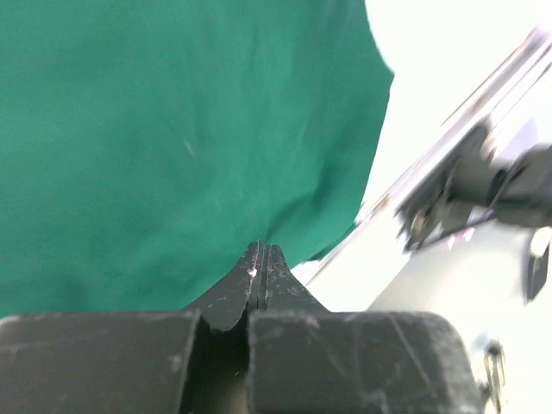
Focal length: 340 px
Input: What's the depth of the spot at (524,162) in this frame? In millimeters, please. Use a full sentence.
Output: The spot at (524,162) lies at roughly 363 mm from the camera.
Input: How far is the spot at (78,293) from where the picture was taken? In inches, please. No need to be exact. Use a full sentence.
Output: From the lens, the spot at (78,293) is about 7 in away.
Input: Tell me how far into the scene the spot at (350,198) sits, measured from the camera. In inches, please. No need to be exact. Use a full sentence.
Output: Along the camera's viewing axis, the spot at (350,198) is 10 in out.
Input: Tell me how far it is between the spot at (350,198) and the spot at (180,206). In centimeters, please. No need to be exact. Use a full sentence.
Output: In the real scene, the spot at (350,198) and the spot at (180,206) are separated by 13 cm, point to point.
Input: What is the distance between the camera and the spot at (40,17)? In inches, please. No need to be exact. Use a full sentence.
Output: The spot at (40,17) lies at roughly 5 in from the camera.
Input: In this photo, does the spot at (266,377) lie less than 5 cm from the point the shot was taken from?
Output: yes
